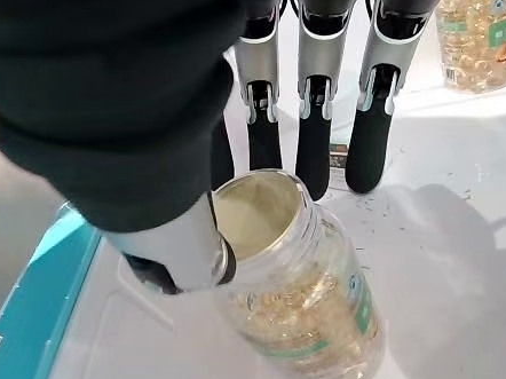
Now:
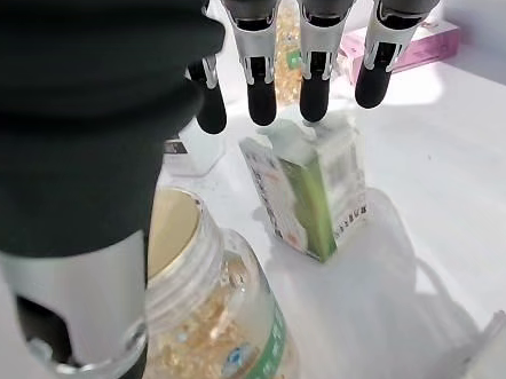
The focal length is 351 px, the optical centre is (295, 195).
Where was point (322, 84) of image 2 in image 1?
moved
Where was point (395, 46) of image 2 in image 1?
moved
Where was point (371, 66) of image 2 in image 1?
moved
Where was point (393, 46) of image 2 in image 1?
moved
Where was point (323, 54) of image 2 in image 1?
moved
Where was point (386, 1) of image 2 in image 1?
on the gripper
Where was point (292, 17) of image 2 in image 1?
out of view
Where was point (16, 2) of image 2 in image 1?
on the gripper
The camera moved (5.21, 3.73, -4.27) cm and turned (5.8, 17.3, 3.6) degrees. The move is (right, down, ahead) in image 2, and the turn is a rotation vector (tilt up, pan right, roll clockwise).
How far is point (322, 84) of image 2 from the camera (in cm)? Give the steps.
In image 1: it moved, so can't triangulate
Depth by eye ≈ 15.3 cm
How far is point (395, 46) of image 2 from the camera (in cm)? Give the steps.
In image 1: it moved, so can't triangulate
Depth by eye ≈ 13.4 cm
